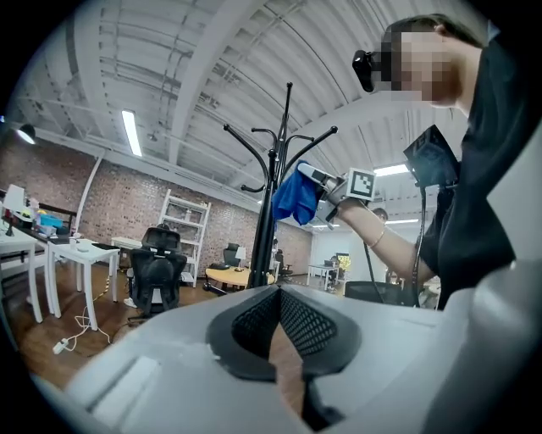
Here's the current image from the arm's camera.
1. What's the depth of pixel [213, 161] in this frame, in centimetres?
277.2 centimetres or so.
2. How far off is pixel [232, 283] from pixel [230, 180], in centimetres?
283.2 centimetres or so.
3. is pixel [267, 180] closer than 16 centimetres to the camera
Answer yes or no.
no
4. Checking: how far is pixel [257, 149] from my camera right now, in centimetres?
It's 229.4 centimetres away.
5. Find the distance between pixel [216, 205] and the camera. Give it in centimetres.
350.6 centimetres.
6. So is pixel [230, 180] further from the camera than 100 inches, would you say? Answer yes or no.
yes
